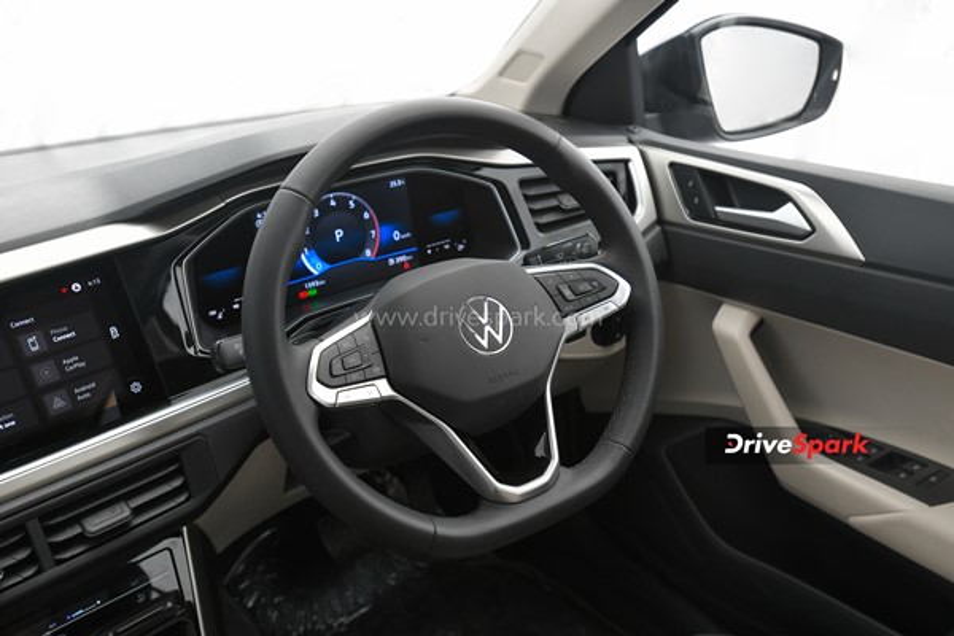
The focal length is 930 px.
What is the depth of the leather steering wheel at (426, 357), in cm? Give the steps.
Endpoints: (452, 99), (452, 557)
Actual size ≈ 36.8 cm
Size in pixels = 557 − 99 = 458 px
Distance from the camera = focal length × actual size / size in pixels = 930 × 36.8 / 458 = 74.7 cm
